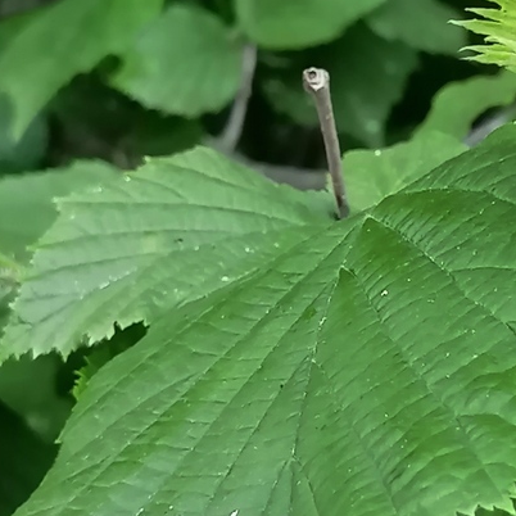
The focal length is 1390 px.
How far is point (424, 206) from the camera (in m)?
0.220
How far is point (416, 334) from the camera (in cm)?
20.3
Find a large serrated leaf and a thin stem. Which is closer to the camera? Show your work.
Large serrated leaf: at (306, 448), depth ≈ 20.1 cm
Thin stem: at (327, 131), depth ≈ 23.8 cm
Comparison: 20.1 < 23.8
Closer to the camera: large serrated leaf
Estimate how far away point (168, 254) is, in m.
0.238
